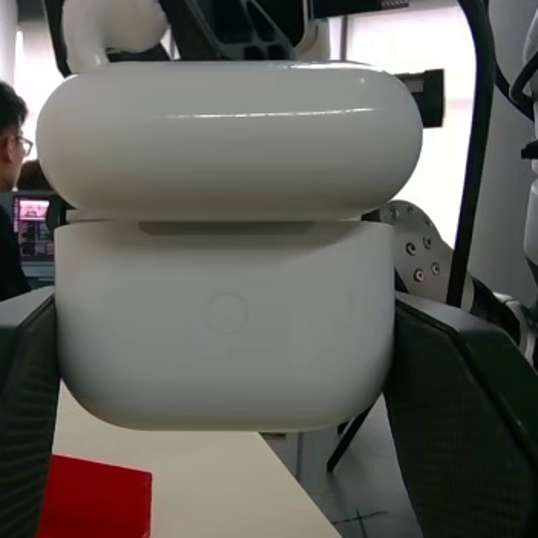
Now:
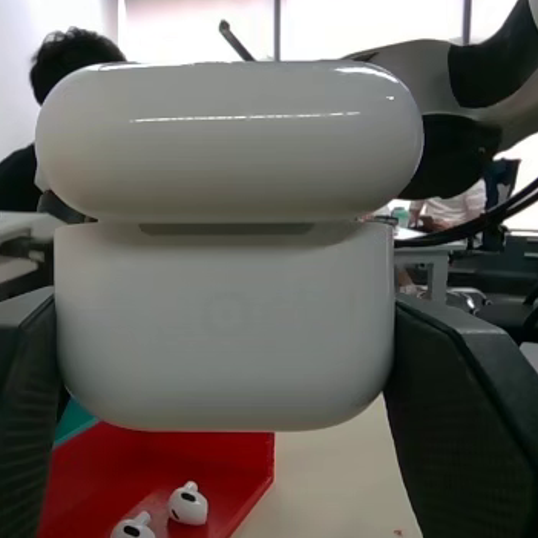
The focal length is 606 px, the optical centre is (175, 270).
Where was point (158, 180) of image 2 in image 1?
moved
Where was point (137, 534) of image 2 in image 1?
out of view
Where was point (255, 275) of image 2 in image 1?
moved
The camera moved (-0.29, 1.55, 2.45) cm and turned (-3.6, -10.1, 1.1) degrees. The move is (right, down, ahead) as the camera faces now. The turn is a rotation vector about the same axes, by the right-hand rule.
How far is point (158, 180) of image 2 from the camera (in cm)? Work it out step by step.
Same point in image 1: it moved, so can't triangulate
Estimated depth ≈ 7.6 cm
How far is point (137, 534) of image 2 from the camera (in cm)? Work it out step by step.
Same point in image 1: out of view, so can't triangulate
Estimated depth ≈ 25.1 cm
